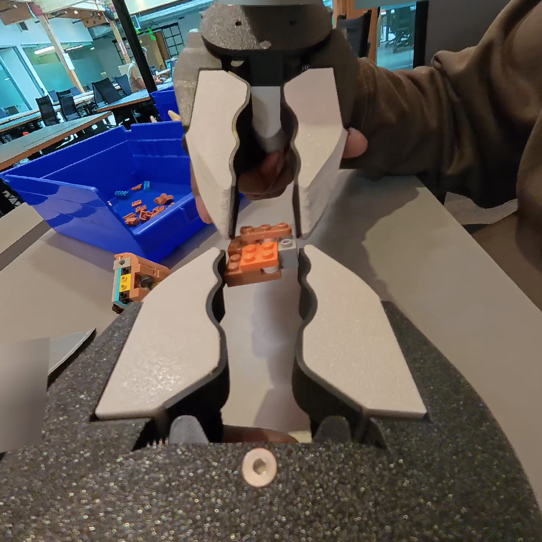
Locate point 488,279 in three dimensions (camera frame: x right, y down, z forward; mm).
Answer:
(167, 6, 227)

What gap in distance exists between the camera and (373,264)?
264 mm

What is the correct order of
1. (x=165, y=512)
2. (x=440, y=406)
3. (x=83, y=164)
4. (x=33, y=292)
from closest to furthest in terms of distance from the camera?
(x=165, y=512)
(x=440, y=406)
(x=33, y=292)
(x=83, y=164)

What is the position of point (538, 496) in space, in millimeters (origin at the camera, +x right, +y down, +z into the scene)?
(116, 98, 129)

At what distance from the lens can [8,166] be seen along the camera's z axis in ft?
5.575

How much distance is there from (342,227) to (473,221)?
50.5 centimetres

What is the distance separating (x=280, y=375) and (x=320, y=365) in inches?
5.15

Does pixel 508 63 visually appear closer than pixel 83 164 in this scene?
Yes

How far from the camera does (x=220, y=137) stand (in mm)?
137

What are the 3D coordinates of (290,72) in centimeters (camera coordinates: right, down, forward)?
(1.0, -11.0, 15.9)

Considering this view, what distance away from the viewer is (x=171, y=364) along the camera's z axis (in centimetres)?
7.2

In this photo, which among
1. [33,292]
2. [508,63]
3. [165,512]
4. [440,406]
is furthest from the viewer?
[33,292]

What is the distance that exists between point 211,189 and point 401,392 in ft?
0.352

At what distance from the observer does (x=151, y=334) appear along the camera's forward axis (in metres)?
0.080

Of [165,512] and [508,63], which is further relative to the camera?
[508,63]

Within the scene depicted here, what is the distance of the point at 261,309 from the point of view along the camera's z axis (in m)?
0.245

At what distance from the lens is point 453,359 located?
0.601 ft

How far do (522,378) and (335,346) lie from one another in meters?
0.158

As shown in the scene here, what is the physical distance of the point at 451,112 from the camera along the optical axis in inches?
12.57

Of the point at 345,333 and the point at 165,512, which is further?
the point at 345,333

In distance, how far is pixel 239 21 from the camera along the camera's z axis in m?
0.159

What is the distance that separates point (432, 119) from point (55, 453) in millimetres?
394

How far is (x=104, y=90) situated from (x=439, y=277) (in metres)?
5.195
